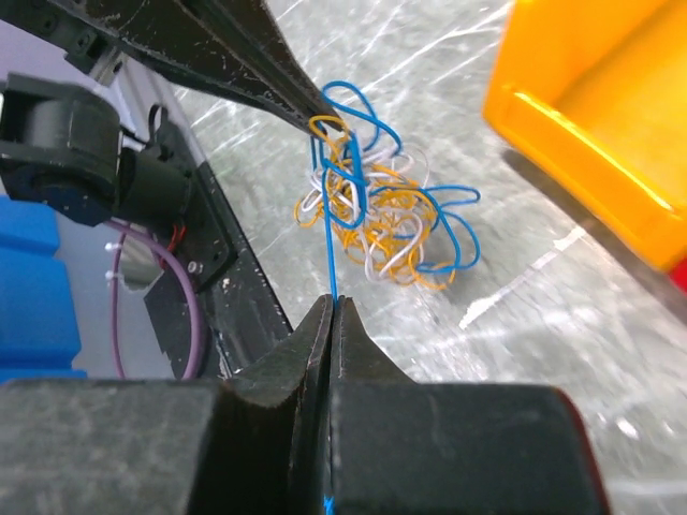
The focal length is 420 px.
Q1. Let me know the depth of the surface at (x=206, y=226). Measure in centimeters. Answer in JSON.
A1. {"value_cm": 37}

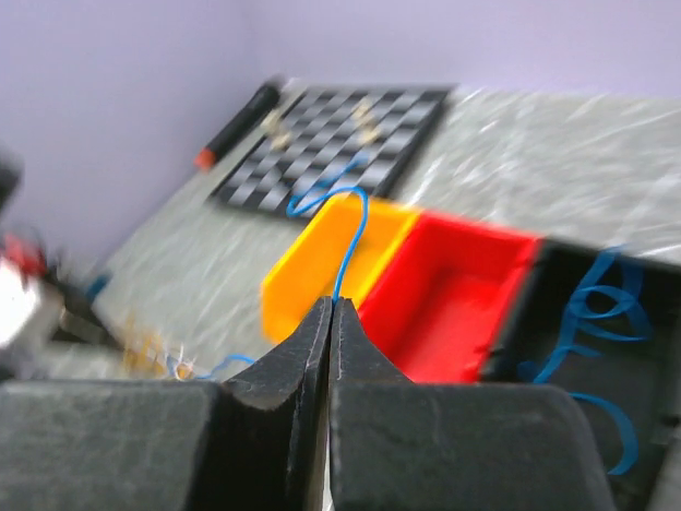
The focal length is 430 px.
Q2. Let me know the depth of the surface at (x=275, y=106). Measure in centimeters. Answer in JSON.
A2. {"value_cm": 88}

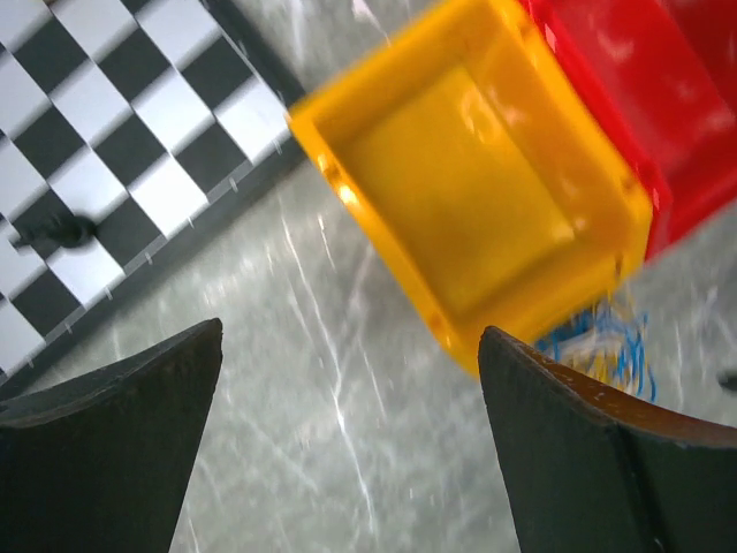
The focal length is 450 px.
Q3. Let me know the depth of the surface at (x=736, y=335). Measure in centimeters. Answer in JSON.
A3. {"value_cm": 30}

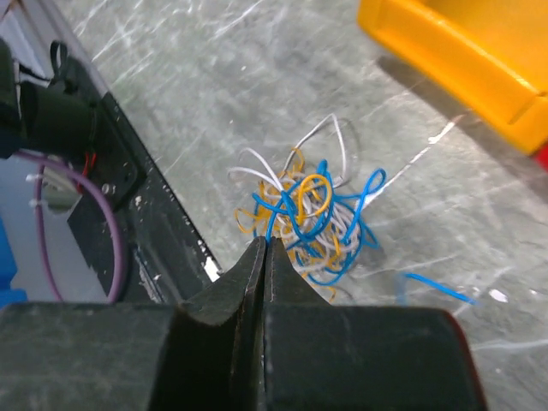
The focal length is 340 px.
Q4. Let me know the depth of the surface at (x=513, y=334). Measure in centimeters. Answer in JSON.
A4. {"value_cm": 17}

